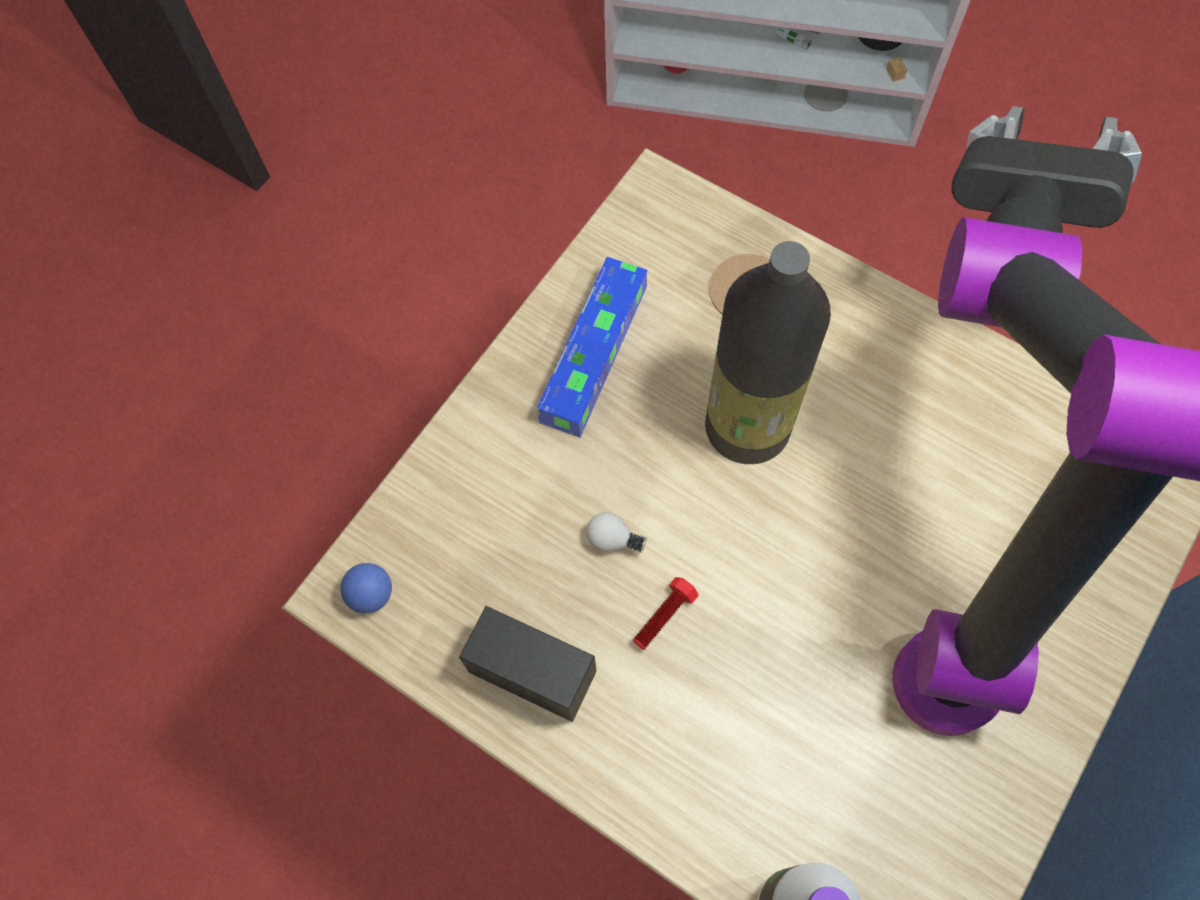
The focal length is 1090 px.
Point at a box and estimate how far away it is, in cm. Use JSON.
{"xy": [592, 347], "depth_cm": 111.1}
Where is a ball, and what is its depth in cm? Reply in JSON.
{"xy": [366, 588], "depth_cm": 101.0}
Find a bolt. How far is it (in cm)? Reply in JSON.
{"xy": [666, 611], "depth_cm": 102.4}
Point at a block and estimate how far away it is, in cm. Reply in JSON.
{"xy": [529, 663], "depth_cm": 95.6}
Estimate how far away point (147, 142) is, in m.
2.359
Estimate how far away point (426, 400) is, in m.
2.106
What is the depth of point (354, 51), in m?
2.444
